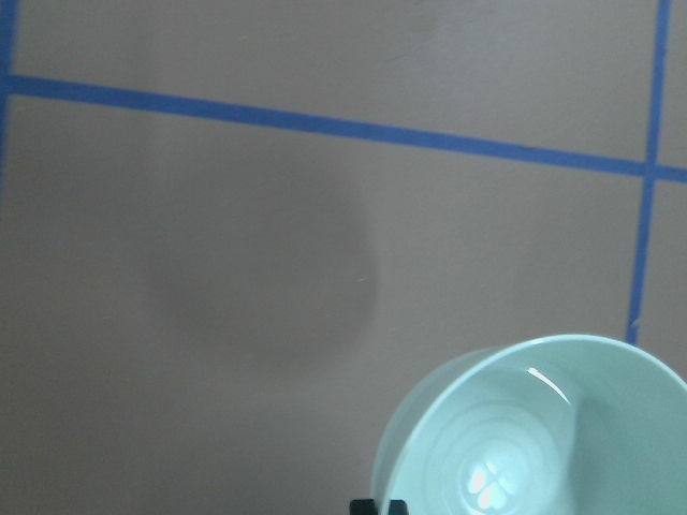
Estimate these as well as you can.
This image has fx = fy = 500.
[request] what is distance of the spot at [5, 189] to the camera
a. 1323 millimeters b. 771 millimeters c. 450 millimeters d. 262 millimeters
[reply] d.
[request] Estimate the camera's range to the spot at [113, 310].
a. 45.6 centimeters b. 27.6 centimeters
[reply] b.
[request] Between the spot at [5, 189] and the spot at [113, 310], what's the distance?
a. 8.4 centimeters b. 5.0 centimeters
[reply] a.
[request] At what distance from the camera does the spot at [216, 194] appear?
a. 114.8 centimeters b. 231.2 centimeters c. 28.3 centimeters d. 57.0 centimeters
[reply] c.
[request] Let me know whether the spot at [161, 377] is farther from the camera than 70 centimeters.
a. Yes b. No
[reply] b.
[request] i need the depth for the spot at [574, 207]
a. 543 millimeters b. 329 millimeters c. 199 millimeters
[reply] b.
